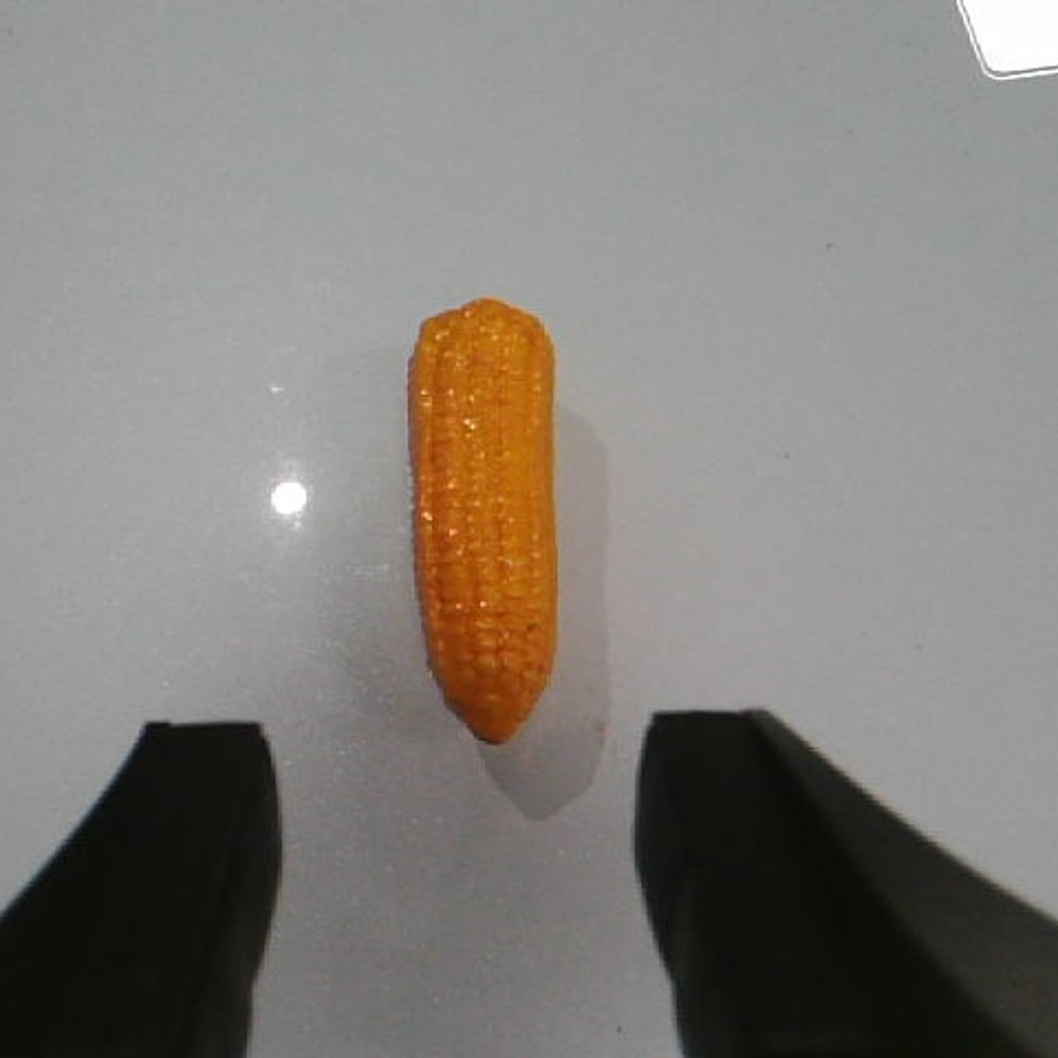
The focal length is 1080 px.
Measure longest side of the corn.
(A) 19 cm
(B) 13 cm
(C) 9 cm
(B)
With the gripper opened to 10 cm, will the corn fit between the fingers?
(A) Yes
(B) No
(A)
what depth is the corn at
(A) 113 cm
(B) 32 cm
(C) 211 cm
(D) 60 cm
(B)
